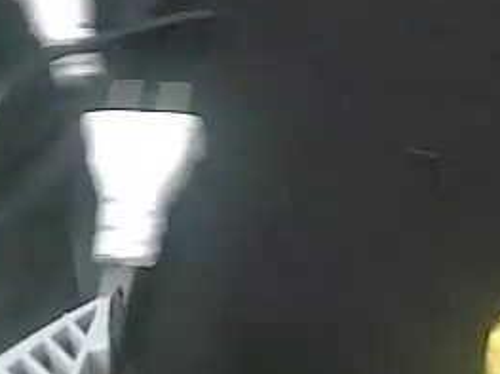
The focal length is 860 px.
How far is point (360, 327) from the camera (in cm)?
20.0
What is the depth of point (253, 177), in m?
0.221
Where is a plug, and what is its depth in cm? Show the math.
Location: (143, 152)
Edge pixels: (92, 173), (189, 173)
Apparent span = 189 - 92 = 97 px
Actual span ≈ 2.4 cm
Depth = focal length × actual span / apparent span = 860 × 2.4 / 97 = 21.3 cm
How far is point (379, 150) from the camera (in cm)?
22.7
